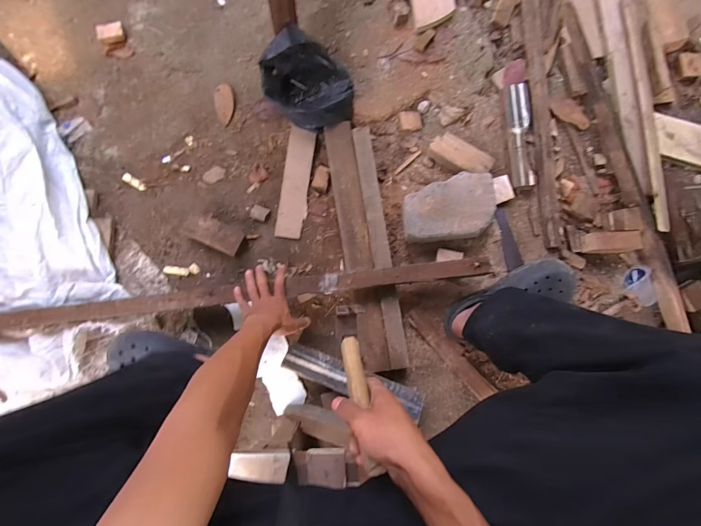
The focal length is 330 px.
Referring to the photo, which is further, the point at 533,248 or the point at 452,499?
the point at 533,248

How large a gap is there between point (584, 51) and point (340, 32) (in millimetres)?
562

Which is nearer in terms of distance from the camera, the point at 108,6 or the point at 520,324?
the point at 520,324

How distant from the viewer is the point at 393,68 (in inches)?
31.23

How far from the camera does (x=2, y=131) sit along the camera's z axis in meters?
0.69

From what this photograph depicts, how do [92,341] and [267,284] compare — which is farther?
[92,341]

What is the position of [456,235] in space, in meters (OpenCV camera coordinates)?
(0.226, -0.058, 0.695)

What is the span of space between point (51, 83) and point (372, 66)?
2.543 ft

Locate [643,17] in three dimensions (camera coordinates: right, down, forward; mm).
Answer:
(673, -565, 751)

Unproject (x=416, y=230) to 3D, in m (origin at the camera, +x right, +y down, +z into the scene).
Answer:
(0.139, -0.069, 0.691)

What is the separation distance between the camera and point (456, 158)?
73.5 cm

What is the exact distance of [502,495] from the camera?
1.187ft

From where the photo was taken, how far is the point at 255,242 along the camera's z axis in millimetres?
761

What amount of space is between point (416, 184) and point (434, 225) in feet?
0.48

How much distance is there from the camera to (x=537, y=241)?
75.1cm

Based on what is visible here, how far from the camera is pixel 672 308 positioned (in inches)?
27.61

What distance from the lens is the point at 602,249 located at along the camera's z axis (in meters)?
0.71

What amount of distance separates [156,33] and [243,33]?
0.21m

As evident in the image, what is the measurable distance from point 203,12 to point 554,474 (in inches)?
44.02

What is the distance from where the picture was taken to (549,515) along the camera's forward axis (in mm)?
332

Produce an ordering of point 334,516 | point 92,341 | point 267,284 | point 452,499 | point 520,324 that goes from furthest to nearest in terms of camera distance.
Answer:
point 92,341 > point 267,284 > point 520,324 > point 334,516 > point 452,499

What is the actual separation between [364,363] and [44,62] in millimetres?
1046

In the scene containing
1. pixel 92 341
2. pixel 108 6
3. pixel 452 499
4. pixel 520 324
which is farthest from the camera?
pixel 108 6
